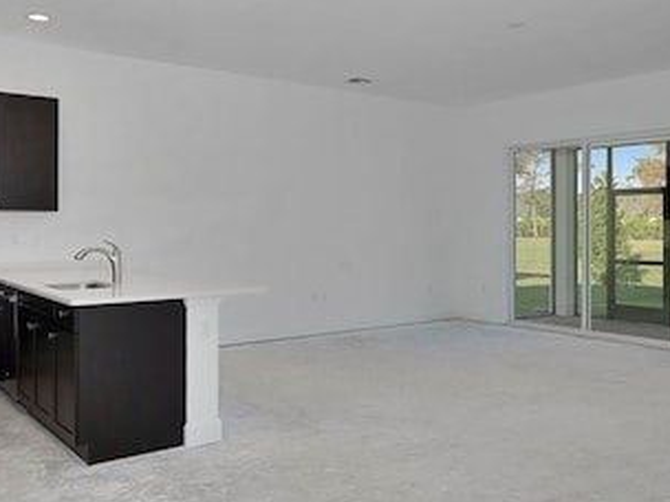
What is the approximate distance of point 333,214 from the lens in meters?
8.26

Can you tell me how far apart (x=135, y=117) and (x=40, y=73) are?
87cm

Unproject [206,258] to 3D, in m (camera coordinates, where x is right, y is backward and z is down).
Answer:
(-1.28, -7.33, 0.08)

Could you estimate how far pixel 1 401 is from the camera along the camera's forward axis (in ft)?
16.9

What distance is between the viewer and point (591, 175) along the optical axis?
7.80 m

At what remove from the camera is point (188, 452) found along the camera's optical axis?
3.96 m

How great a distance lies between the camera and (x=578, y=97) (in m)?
7.81

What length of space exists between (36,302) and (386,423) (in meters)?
2.26

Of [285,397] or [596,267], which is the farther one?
[596,267]

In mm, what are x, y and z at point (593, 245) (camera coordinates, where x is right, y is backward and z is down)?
(2861, -7806, -59)

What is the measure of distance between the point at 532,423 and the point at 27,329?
325 cm

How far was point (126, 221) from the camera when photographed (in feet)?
22.3

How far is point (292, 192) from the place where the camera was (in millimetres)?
7915

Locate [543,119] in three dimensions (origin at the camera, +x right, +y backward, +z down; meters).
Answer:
(2.41, -8.20, -1.51)

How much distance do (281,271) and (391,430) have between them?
12.2ft

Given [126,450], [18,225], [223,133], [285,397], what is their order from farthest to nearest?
1. [223,133]
2. [18,225]
3. [285,397]
4. [126,450]

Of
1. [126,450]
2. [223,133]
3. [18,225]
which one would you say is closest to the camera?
[126,450]

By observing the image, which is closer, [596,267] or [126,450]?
[126,450]

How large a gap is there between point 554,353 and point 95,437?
4551mm

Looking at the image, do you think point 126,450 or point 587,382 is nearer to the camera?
point 126,450

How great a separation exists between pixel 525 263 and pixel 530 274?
14 cm

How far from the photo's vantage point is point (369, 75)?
24.3 ft

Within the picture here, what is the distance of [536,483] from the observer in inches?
134
